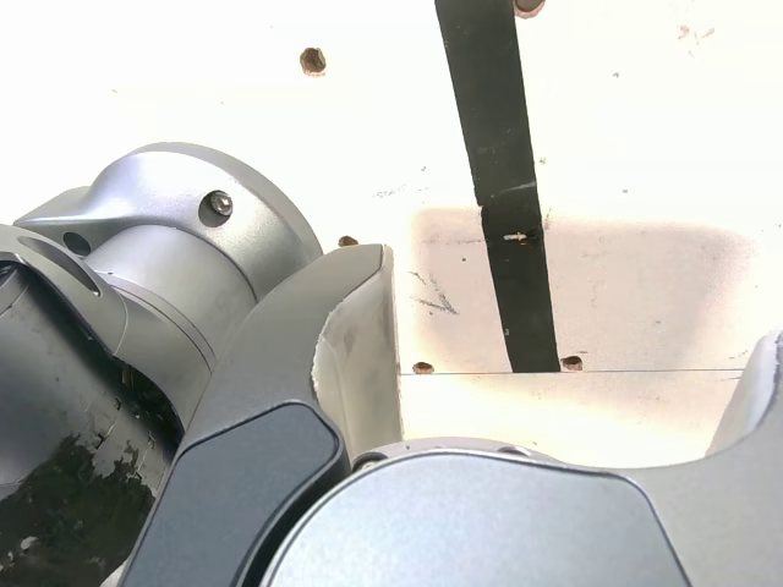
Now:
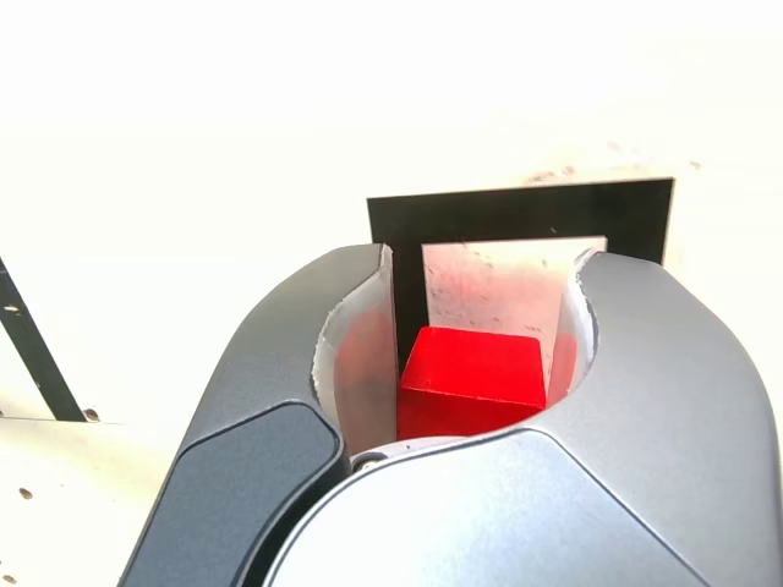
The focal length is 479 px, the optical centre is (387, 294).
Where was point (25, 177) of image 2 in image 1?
[650, 23]
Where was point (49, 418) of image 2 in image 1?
[501, 371]
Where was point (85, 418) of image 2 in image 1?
[558, 368]
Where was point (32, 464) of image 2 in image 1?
[448, 421]
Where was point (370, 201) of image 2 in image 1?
out of view
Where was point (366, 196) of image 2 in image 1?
out of view
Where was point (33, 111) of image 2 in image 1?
out of view
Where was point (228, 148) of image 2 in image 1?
out of view
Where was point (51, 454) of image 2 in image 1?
[483, 410]
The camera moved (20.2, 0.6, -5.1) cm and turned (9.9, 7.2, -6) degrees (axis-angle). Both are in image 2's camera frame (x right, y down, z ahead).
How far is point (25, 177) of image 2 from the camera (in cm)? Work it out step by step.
Same point in image 1: (650, 23)
Lens distortion: small
With the camera's turn undone = (650, 23) rotated by (-9.9, -7.2, 6) degrees = (580, 157)
Shift in x = 580 - 25 = 555 px
Pixels from centre = 580 - 387 = 193 px
Depth = (focal length * move right - pixels from centre * move ahead) / shift = (479 * 20.2 - 193 * (-5.1)) / 555 = (9675.8 - (-984.3)) / 555 = 10660.1 / 555 = 19.2 cm
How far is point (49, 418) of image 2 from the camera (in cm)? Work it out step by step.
Same point in image 1: (501, 371)
Lens distortion: small
With the camera's turn undone = (501, 371) rotated by (-9.9, -7.2, 6) degrees = (429, 465)
Shift in x = 429 - 49 = 380 px
Pixels from centre = 429 - 387 = 42 px
Depth = (focal length * move right - pixels from centre * move ahead) / shift = (479 * 20.2 - 42 * (-5.1)) / 380 = (9675.8 - (-214.2)) / 380 = 9890 / 380 = 26.0 cm
